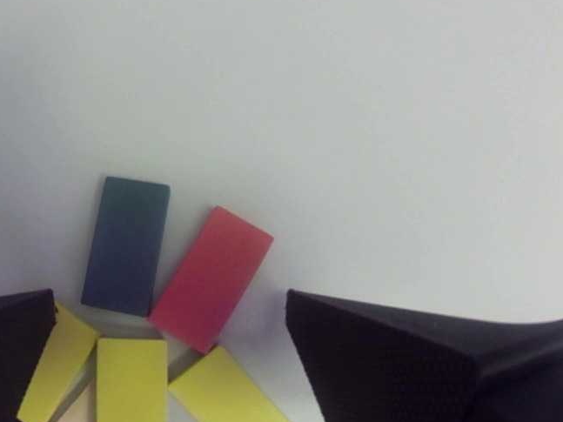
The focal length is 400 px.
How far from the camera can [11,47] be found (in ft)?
0.405

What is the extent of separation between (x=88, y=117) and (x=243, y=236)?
68 millimetres

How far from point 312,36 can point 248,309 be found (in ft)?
0.350

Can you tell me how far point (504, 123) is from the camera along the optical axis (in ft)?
0.538

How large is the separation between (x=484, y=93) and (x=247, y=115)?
0.115 m

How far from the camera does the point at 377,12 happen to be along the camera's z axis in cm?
16.1

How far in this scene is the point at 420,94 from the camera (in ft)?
0.509

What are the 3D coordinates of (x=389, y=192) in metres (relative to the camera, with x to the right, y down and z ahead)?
(0.040, -0.006, 0.142)

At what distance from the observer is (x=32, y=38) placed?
12.6 cm

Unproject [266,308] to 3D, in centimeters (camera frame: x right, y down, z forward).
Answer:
(-0.4, 3.1, 12.5)

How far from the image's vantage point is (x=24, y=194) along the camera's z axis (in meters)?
0.115

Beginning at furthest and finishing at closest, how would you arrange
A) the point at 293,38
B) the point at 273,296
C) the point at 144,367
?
the point at 293,38 → the point at 273,296 → the point at 144,367

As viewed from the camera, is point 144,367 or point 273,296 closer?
point 144,367

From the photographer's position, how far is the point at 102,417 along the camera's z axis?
3.86 inches

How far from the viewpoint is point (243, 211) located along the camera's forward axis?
0.130 meters

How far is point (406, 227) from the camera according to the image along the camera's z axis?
0.464ft

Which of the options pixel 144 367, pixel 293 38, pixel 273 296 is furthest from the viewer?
pixel 293 38

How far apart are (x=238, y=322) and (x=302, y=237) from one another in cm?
3.4

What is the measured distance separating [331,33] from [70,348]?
15.1 cm

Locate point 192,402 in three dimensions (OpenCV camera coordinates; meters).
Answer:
(-0.024, 0.059, 0.110)

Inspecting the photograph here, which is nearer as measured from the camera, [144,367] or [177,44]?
[144,367]

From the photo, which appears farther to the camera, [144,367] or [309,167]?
[309,167]

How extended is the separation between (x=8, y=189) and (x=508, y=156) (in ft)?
0.674
